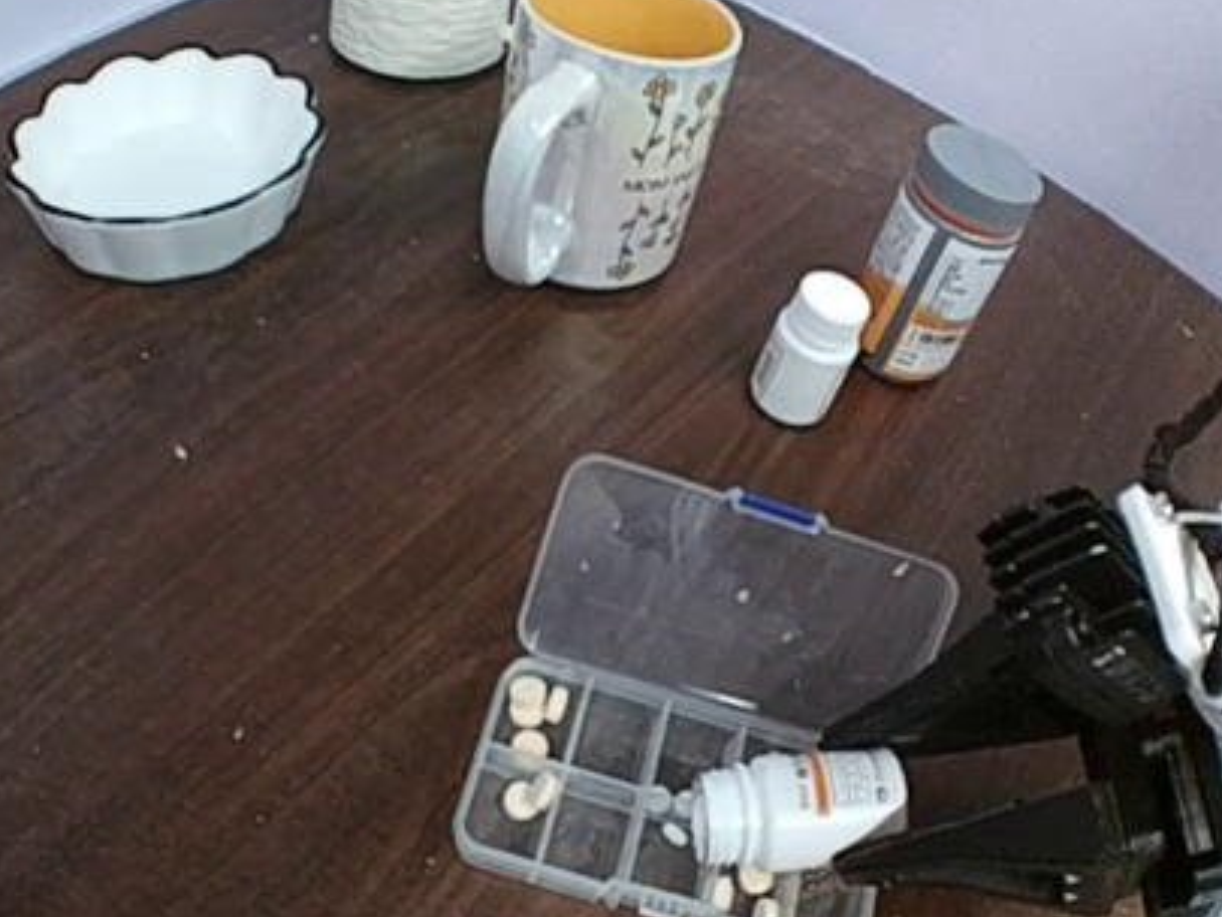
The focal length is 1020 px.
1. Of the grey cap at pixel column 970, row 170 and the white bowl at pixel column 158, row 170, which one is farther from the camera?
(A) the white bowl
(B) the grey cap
(A)
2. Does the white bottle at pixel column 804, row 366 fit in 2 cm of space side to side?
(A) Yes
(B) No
(B)
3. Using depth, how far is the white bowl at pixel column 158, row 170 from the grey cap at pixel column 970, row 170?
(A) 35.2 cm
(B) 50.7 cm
(A)
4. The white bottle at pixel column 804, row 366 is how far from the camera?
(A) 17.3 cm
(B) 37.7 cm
(B)
